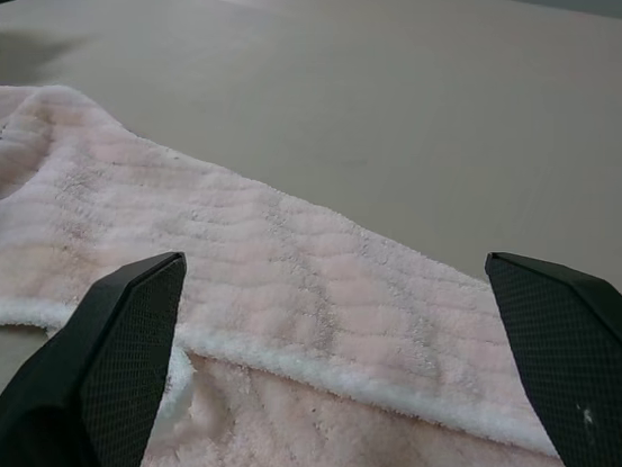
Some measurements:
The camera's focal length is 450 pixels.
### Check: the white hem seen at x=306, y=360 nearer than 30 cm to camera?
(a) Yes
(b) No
a

